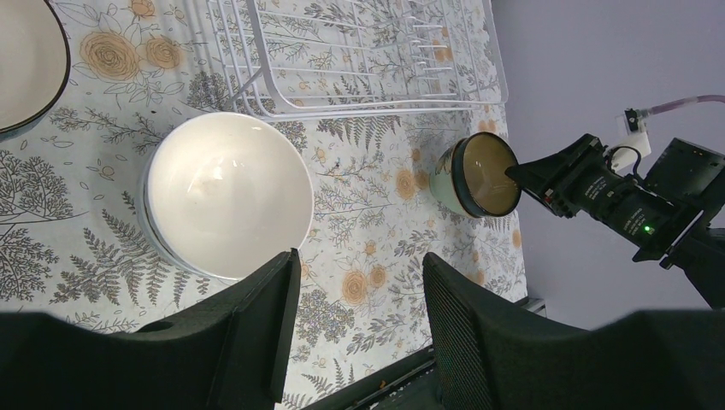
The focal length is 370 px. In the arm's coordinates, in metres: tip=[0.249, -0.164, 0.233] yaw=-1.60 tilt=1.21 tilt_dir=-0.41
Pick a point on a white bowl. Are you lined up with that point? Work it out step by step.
White bowl: pixel (227, 184)
Going straight down, the gripper lands at: (209, 262)
Offset right in the picture ≈ 0.024 m
Offset up in the picture ≈ 0.067 m
Picture right, in the arm's axes = (cos(yaw), sin(yaw)) = (cos(-1.60), sin(-1.60)) = (-0.029, -1.000)
Picture up, in the arm's axes = (-sin(yaw), cos(yaw)) = (1.000, -0.029)
Move = offset right × picture right + offset up × picture up = 0.024 × (-0.029, -1.000) + 0.067 × (1.000, -0.029) = (0.066, -0.026) m
Target = tip + move = (0.249, -0.164) + (0.066, -0.026) = (0.315, -0.190) m
Length of the move = √(0.066² + (-0.026)²) = 0.071 m
Lined up (within 0.02 m)? 0.071 ≥ 0.02, so no
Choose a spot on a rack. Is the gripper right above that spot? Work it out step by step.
Rack: pixel (326, 59)
Going straight down, the gripper lands at: (209, 262)
Offset right in the picture ≈ 0.150 m
Offset up in the picture ≈ 0.252 m
Picture right, in the arm's axes = (cos(yaw), sin(yaw)) = (cos(-1.60), sin(-1.60)) = (-0.029, -1.000)
Picture up, in the arm's axes = (-sin(yaw), cos(yaw)) = (1.000, -0.029)
Move = offset right × picture right + offset up × picture up = 0.150 × (-0.029, -1.000) + 0.252 × (1.000, -0.029) = (0.248, -0.157) m
Target = tip + move = (0.249, -0.164) + (0.248, -0.157) = (0.497, -0.321) m
Length of the move = √(0.248² + (-0.157)²) = 0.294 m
Lined up (within 0.02 m)? 0.294 ≥ 0.02, so no
